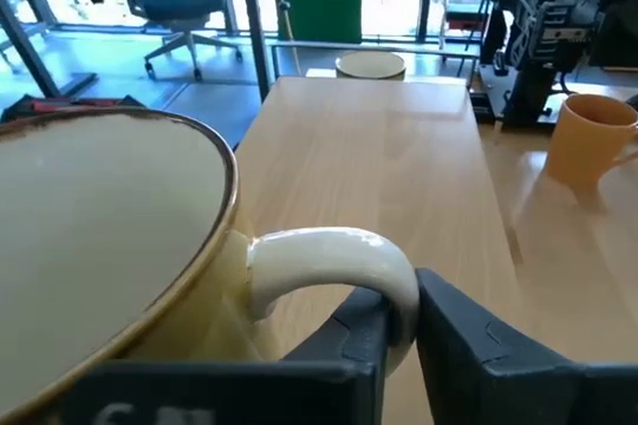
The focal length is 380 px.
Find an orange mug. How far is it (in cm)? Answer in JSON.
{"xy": [597, 125], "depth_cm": 45.0}
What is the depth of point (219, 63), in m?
2.851
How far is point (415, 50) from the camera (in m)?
2.743
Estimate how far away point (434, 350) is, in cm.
8.1
